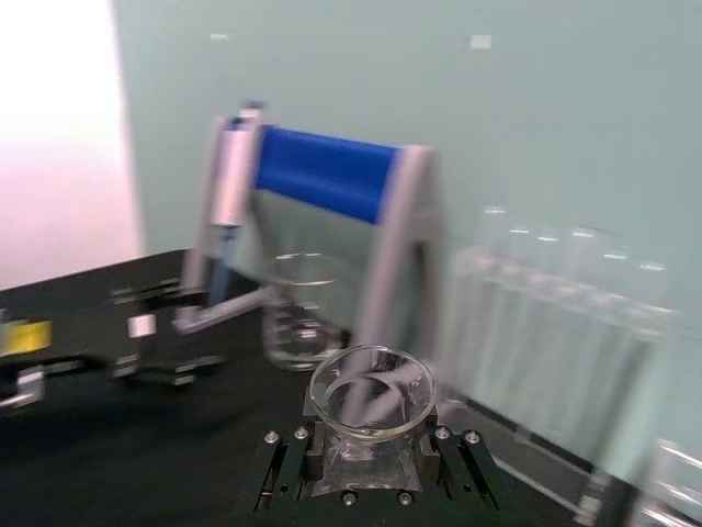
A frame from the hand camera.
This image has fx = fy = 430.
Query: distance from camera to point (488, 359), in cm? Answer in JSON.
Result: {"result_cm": 45.5}
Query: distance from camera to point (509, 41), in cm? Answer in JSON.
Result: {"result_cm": 36.7}
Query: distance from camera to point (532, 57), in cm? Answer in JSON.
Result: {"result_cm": 35.7}
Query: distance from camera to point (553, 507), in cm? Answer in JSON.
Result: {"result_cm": 35.8}
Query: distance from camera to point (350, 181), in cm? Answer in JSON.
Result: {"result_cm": 39.9}
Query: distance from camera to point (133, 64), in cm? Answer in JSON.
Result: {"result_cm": 85.5}
